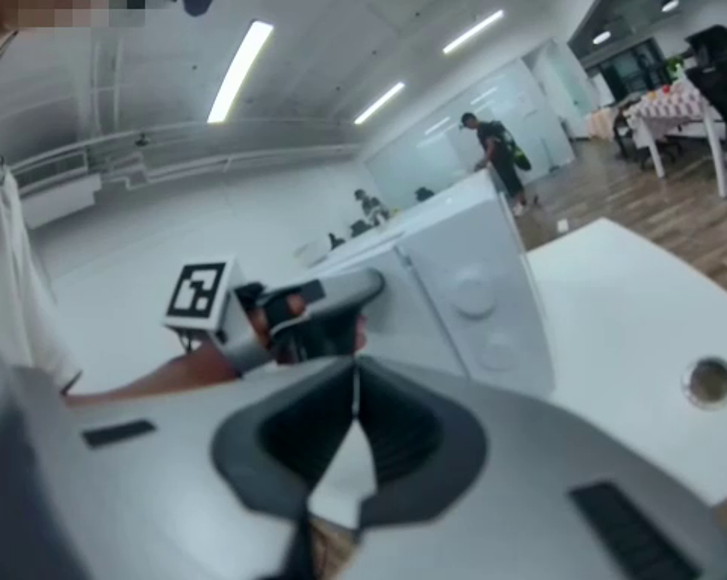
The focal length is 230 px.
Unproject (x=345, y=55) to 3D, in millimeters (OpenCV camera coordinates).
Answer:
(-289, -4056, 2691)

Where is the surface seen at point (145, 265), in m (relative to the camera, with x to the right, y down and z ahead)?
(-2.714, -0.196, 2.171)

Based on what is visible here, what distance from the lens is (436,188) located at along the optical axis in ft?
15.78

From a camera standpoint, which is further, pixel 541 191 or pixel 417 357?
pixel 541 191

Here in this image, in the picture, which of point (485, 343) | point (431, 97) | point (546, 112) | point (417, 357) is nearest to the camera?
point (485, 343)

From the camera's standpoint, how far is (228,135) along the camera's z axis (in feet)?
9.41

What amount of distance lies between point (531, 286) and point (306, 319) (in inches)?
7.73

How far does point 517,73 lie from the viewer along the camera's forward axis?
270.1 cm

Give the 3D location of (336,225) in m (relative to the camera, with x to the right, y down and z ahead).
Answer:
(-0.560, -1.313, 4.516)

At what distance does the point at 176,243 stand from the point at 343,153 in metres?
4.41

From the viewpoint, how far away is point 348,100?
4.18 m

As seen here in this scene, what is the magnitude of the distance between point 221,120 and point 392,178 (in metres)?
4.29

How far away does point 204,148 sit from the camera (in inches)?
100.93

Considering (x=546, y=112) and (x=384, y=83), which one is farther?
(x=384, y=83)

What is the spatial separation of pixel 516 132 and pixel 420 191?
237.8 centimetres

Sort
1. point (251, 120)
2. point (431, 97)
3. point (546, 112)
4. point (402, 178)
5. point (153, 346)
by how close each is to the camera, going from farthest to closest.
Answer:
point (402, 178) > point (431, 97) > point (546, 112) > point (251, 120) > point (153, 346)

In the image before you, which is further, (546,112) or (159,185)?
(546,112)

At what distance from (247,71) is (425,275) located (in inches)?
99.09

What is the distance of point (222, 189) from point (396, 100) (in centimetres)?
437.1

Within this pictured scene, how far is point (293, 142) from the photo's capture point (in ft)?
12.49

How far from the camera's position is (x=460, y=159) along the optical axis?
422.6 centimetres

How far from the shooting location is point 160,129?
4.945 ft

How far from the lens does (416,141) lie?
451.8 cm
